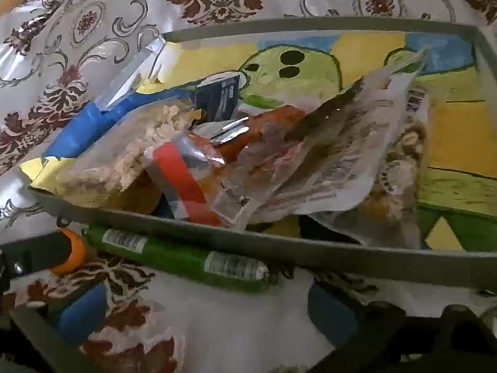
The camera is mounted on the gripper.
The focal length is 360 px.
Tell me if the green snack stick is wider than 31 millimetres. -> No
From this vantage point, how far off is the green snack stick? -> Approximately 189 millimetres
